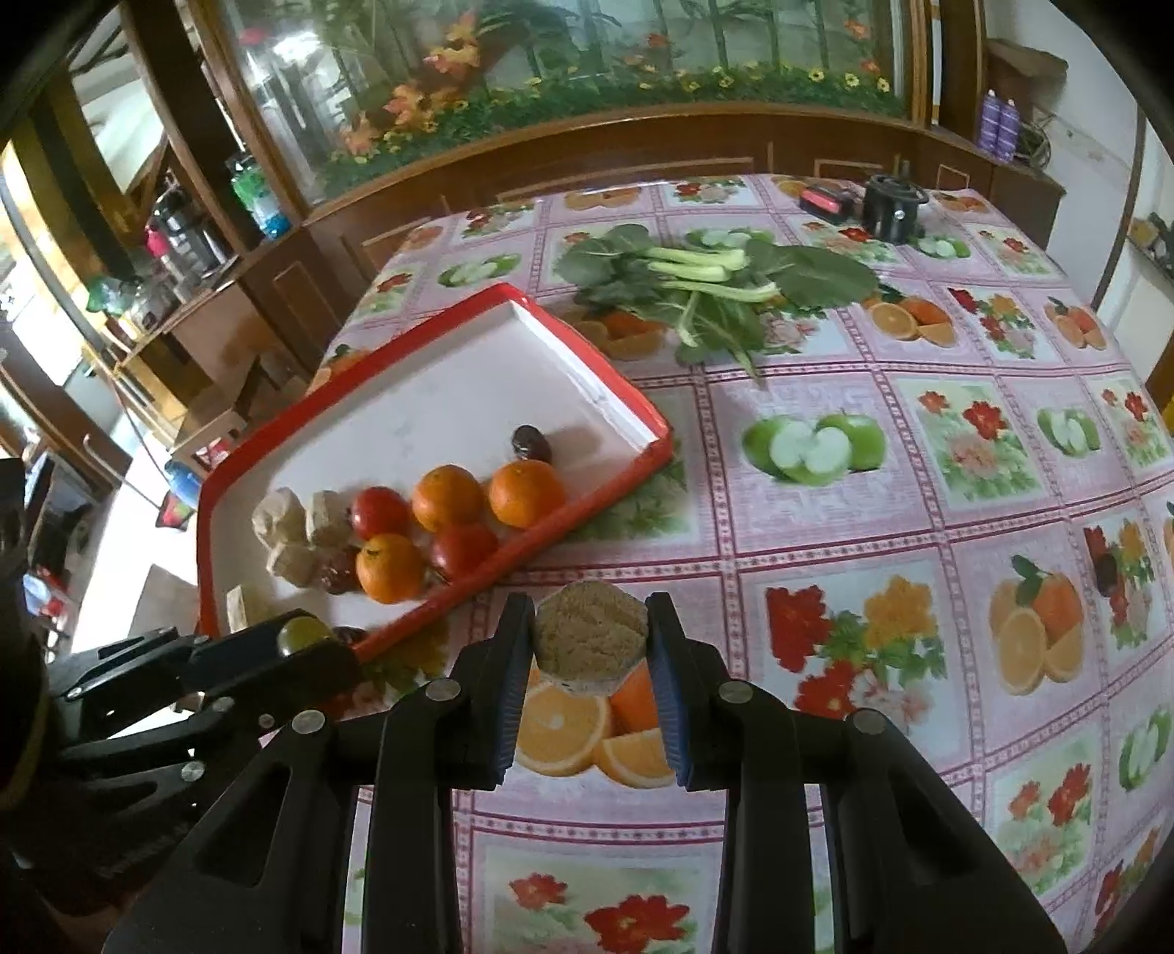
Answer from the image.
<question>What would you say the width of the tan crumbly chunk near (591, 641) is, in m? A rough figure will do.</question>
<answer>0.03 m.</answer>
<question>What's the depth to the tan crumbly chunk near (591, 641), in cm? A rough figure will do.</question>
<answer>10 cm.</answer>
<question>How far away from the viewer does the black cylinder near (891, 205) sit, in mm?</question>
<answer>289 mm.</answer>
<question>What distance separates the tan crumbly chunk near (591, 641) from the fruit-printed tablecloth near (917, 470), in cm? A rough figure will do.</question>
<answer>21 cm.</answer>
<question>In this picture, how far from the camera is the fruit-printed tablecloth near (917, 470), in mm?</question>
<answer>201 mm.</answer>
